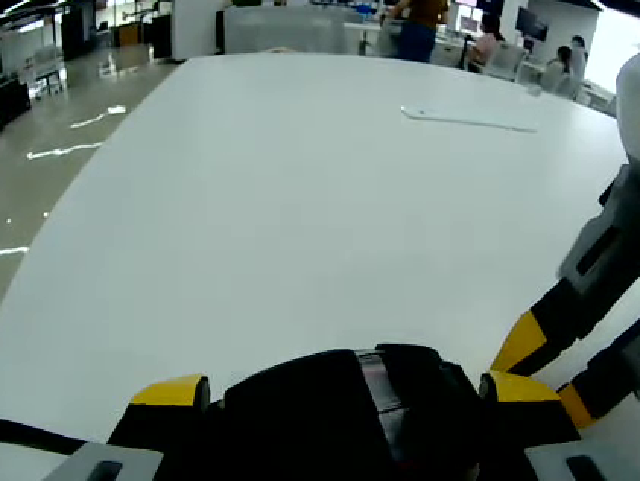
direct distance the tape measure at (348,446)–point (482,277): 7.5 inches.
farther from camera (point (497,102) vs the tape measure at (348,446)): Point (497,102).
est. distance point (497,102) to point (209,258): 30.1 inches.
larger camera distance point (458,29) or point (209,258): Point (458,29).
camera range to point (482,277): 8.4 inches.
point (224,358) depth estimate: 6.3 inches.
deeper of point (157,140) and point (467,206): Point (157,140).
